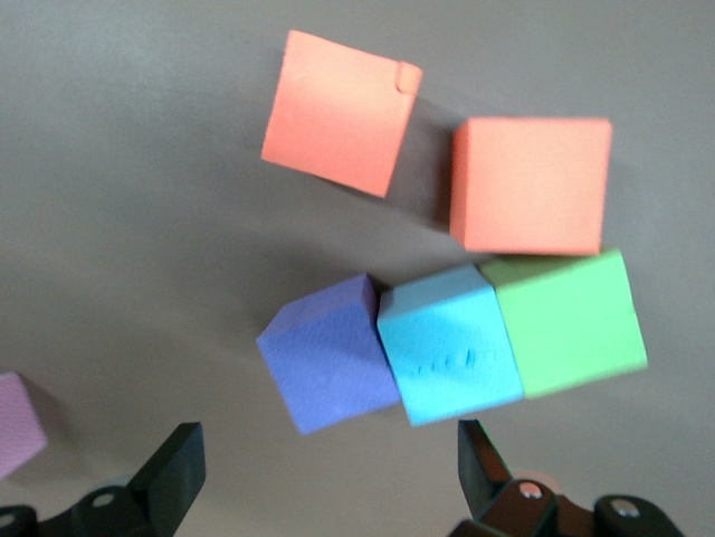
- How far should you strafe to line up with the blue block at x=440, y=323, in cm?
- right: 5.0 centimetres
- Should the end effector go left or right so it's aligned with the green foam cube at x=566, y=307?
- right
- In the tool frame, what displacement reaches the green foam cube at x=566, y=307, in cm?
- right: 10.7 centimetres; up: 3.8 centimetres; forward: 4.0 centimetres
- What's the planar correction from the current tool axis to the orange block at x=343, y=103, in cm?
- right: 0.4 centimetres; up: 13.0 centimetres
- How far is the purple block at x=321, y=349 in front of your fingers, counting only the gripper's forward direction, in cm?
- around 5.9 centimetres
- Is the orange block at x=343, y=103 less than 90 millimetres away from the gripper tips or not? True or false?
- false
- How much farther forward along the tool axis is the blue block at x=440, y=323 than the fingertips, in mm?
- around 48 millimetres
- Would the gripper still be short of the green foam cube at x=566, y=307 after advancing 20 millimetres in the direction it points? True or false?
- true
